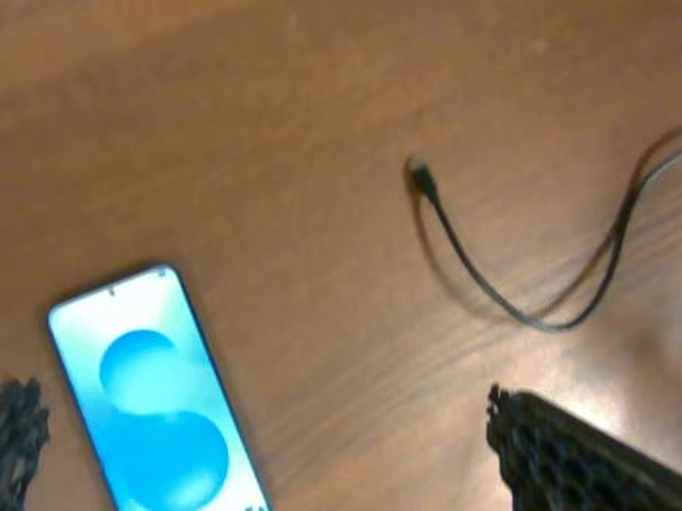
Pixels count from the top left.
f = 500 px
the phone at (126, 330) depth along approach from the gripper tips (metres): 0.15
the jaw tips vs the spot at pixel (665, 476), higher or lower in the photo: higher
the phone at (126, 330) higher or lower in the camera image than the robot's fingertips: higher
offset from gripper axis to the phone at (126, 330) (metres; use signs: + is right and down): (-0.08, 0.09)
